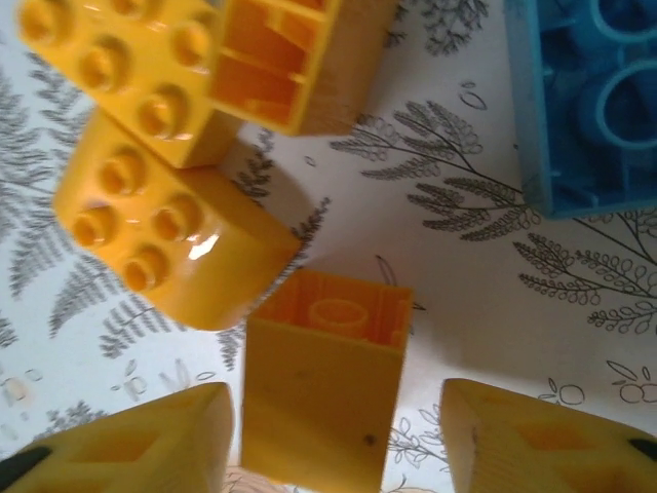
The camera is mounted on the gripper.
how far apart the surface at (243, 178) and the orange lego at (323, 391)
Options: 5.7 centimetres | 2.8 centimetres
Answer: 5.7 centimetres
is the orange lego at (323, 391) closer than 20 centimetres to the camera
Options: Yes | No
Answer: Yes
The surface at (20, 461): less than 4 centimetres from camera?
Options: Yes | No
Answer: No
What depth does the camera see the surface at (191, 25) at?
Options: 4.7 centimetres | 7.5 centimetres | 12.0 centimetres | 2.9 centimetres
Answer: 7.5 centimetres
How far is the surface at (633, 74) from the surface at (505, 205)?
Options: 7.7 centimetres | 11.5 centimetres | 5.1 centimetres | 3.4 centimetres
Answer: 3.4 centimetres
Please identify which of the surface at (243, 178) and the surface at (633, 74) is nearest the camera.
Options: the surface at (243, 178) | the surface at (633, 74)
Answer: the surface at (633, 74)
